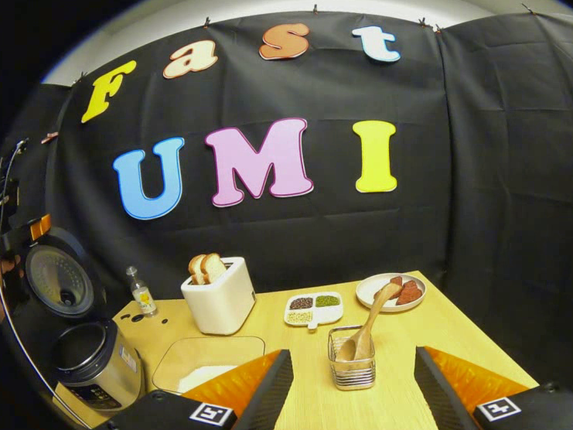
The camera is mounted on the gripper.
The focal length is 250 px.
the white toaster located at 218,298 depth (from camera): 555 millimetres
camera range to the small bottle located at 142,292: 690 millimetres
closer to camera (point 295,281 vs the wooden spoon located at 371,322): the wooden spoon located at 371,322
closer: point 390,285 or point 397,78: point 390,285
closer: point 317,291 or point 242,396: point 242,396
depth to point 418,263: 919 millimetres
